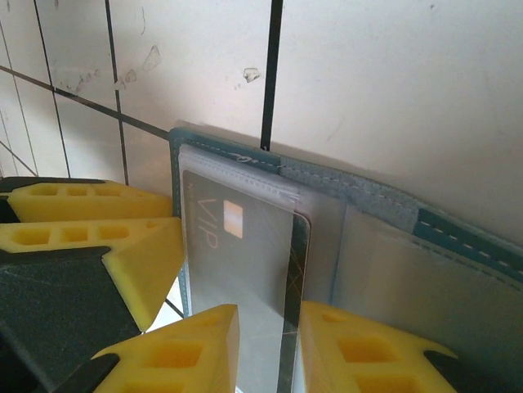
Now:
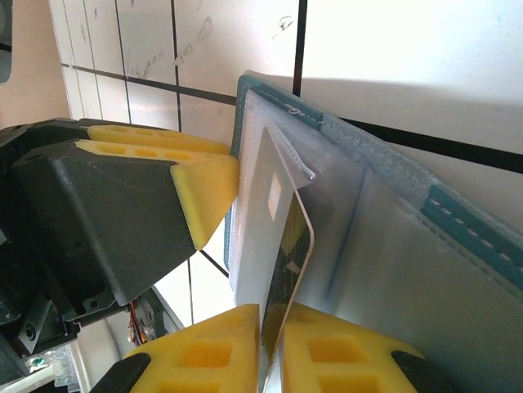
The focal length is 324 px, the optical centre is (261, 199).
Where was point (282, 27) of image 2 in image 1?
[246, 78]
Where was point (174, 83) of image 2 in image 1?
[115, 108]
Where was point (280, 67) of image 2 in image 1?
[245, 121]
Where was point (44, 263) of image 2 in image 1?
out of view
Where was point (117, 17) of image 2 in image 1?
[37, 17]
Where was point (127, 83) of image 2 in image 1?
[55, 94]
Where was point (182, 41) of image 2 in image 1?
[123, 65]
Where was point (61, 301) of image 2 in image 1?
out of view
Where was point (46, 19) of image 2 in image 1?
out of view
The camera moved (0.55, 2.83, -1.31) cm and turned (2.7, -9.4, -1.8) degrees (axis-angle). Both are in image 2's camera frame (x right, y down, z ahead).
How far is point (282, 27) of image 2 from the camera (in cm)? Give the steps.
In image 1: (246, 78)
Lens distortion: small
With the camera's turn undone = (246, 78) rotated by (-2.7, 9.4, 1.8) degrees = (303, 95)
Parallax in y = 95 - 27 = 68 px
Pixels from centre = 95 - 199 = -104 px
Depth = (focal length * move down - pixels from centre * move ahead) / parallax = (324 * 2.83 - (-104) * (-1.31)) / 68 = (916.92 - 136.24) / 68 = 780.68 / 68 = 11.5 cm
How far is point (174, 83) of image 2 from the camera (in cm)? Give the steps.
In image 1: (115, 108)
Lens distortion: small
With the camera's turn undone = (115, 108) rotated by (-2.7, 9.4, 1.8) degrees = (179, 125)
Parallax in y = 125 - 83 = 42 px
Pixels from centre = 125 - 199 = -74 px
Depth = (focal length * move down - pixels from centre * move ahead) / parallax = (324 * 2.83 - (-74) * (-1.31)) / 42 = (916.92 - 96.94) / 42 = 819.98 / 42 = 19.5 cm
